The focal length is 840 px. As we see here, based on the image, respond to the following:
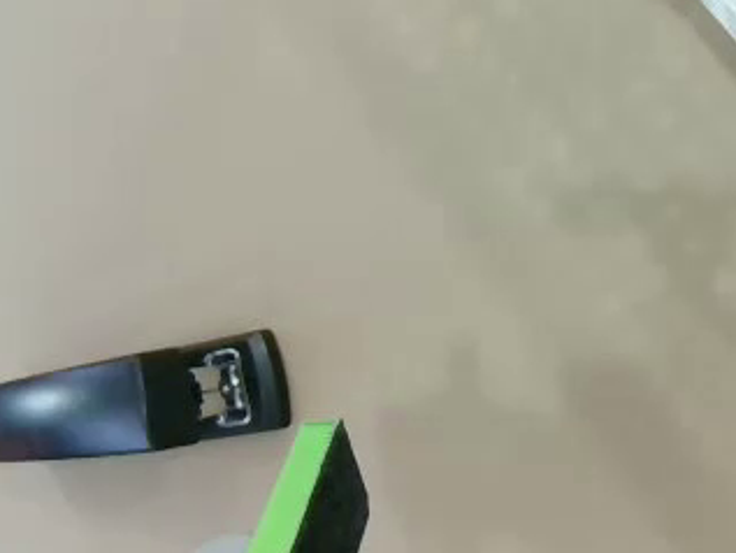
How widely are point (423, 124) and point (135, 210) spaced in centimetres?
11.4

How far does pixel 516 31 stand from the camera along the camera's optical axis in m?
0.249

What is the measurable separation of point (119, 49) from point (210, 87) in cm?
4.7

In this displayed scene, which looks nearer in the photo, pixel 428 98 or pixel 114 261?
pixel 428 98

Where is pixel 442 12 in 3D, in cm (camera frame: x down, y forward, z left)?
(-8.3, 25.8, -2.2)

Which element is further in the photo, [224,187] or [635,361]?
[224,187]

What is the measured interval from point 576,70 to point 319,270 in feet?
0.339

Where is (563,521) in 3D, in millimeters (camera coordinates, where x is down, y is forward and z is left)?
(75, 244, -57)

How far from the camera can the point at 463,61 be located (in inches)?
10.06

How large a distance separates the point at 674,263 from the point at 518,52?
0.080 metres

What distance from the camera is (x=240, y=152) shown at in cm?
28.6

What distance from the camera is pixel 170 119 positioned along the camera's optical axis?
0.977 ft

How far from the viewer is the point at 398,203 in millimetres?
264

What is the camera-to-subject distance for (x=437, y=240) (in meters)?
0.259

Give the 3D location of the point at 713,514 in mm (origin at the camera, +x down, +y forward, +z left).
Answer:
(72, 227, -98)

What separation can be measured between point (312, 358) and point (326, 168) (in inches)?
2.43

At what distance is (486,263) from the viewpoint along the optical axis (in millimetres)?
253

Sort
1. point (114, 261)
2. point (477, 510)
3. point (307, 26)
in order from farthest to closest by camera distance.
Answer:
point (114, 261)
point (307, 26)
point (477, 510)

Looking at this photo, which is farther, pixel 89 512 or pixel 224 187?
pixel 89 512

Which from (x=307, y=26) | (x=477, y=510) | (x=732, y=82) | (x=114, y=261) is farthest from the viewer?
(x=114, y=261)

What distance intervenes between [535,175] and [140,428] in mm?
136

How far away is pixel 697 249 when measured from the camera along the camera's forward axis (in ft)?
0.750

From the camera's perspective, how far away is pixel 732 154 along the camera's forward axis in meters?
0.224
